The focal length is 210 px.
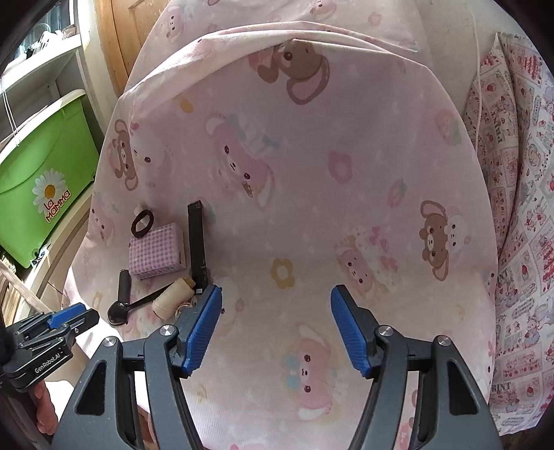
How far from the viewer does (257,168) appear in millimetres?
168

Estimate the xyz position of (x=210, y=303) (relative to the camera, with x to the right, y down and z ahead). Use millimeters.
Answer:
(-33, 35, 98)

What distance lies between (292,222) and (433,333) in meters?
0.180

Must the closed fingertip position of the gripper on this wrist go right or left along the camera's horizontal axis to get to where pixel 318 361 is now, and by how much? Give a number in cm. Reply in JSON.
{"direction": "right", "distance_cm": 3.4}

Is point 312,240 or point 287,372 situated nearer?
point 287,372

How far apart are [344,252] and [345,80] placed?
0.543 ft

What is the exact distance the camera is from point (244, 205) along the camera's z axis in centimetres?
19.8

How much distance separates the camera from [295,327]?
0.580 feet

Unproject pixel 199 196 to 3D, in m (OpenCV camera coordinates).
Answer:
(-0.081, -0.039, 0.211)

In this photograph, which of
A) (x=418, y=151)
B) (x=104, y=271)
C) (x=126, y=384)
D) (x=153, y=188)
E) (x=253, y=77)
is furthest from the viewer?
(x=104, y=271)

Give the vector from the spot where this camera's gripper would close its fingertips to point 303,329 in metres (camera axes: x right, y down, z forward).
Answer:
(0.023, 0.049, 0.045)

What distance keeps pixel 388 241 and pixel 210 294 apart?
18.0cm

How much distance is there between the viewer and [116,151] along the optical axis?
0.208 metres

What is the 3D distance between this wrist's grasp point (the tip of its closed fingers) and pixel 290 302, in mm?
72

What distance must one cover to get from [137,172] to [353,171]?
0.705 ft

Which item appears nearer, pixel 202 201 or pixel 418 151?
pixel 418 151

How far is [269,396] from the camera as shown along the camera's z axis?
0.450 ft

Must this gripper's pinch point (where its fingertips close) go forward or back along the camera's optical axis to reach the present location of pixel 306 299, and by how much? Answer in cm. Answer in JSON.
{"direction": "forward", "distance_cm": 6.5}

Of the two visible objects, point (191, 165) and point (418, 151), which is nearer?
point (418, 151)

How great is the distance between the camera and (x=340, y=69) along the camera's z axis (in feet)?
0.319

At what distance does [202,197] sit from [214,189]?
2.2 cm

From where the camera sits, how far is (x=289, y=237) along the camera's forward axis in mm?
212

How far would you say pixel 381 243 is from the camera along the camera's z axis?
0.204 m

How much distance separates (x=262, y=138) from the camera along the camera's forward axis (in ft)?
0.482

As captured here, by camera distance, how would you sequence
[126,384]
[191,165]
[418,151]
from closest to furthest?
[126,384], [418,151], [191,165]

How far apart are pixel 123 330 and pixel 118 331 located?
10 millimetres

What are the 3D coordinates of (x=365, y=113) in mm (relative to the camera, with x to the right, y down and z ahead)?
(59, -81, 118)
